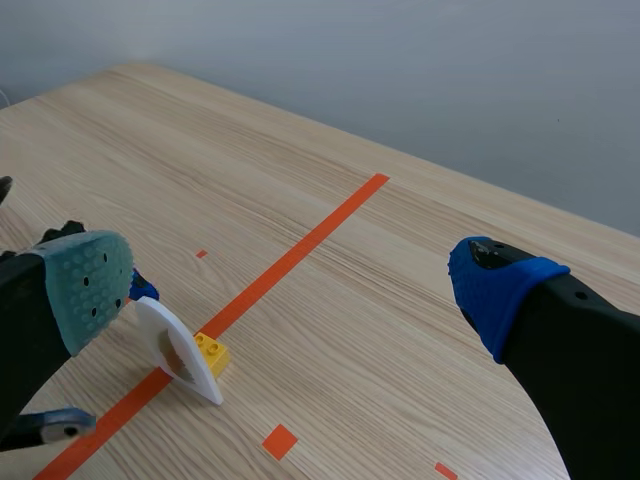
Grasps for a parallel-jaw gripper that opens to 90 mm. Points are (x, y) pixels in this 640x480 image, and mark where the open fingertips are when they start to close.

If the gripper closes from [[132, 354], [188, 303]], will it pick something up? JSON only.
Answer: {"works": true}

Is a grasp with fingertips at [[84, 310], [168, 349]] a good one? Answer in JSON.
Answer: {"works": false, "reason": "slips"}

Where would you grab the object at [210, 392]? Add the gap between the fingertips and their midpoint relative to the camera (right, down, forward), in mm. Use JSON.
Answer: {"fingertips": [[142, 346], [196, 320]], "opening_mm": 39, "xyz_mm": [-110, 67, 275]}

